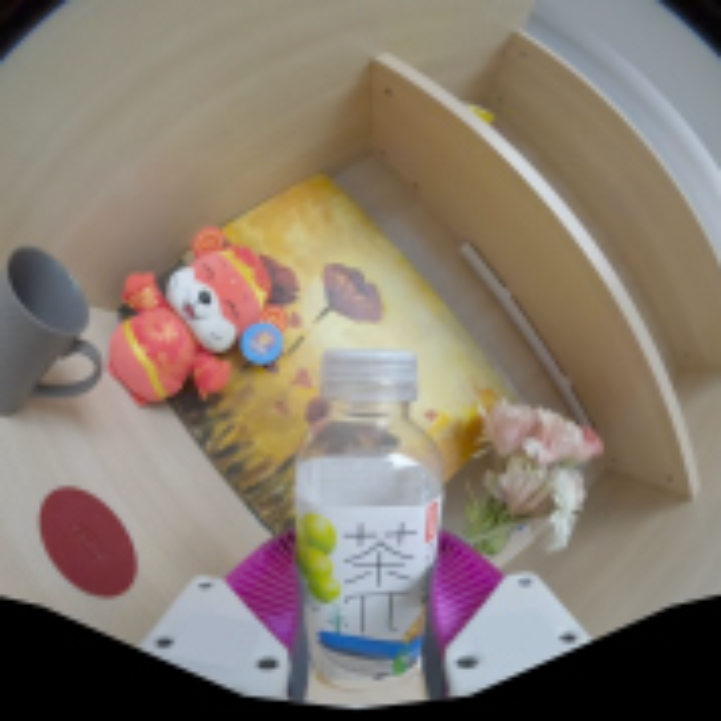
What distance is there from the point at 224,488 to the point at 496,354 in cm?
46.1

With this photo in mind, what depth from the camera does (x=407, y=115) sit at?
0.395 metres

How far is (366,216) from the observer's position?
534 millimetres

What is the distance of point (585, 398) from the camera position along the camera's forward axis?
0.508 metres

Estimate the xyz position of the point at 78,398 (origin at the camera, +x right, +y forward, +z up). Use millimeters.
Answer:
(-278, 265, -31)

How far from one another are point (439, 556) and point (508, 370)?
0.494 m

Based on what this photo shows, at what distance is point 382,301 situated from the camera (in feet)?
1.667

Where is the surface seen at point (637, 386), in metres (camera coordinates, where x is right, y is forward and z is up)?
(0.359, 0.351, -0.025)

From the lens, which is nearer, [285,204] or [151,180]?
[151,180]

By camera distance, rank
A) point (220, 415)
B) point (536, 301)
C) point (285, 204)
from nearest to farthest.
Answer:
point (220, 415) → point (536, 301) → point (285, 204)

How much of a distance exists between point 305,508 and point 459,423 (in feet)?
1.363

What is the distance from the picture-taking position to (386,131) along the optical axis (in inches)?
18.56

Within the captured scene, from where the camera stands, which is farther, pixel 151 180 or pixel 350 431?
pixel 151 180

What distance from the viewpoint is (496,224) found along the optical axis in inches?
17.13

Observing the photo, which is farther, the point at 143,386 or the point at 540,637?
the point at 143,386

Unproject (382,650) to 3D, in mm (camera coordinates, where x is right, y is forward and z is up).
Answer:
(9, 102, -111)

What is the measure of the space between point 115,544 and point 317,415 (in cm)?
30.5

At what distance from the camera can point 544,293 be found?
44.4 centimetres

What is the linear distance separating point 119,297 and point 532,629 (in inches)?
22.75

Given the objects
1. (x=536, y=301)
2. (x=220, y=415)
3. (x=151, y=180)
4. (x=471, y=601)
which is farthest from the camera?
(x=536, y=301)

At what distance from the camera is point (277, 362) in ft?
1.524

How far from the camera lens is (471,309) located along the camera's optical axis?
1.838ft

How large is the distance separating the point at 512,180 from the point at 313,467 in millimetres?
381
